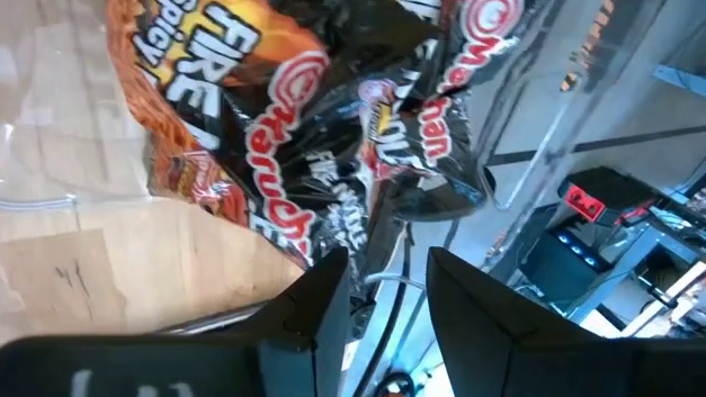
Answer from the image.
Less than 270 millimetres from the camera: is that where the dark maroon-black packet at (316,131) is? Yes or no? Yes.
Less than 4000 millimetres from the camera: is that where the spot at pixel (512,225) is? Yes or no? Yes.
Less than 4000 millimetres from the camera: is that where the spot at pixel (557,269) is? Yes or no? Yes.
Less than 3400 millimetres from the camera: is that where the spot at pixel (655,296) is? Yes or no? Yes.
Less than 500 millimetres from the camera: is that where the spot at pixel (133,208) is? Yes or no? Yes.
Less than 3100 millimetres from the camera: is that where the spot at pixel (491,143) is? Yes or no? Yes.
Where along the depth axis is the spot at pixel (175,60), counting from the camera? No need to be exact. 110 millimetres.
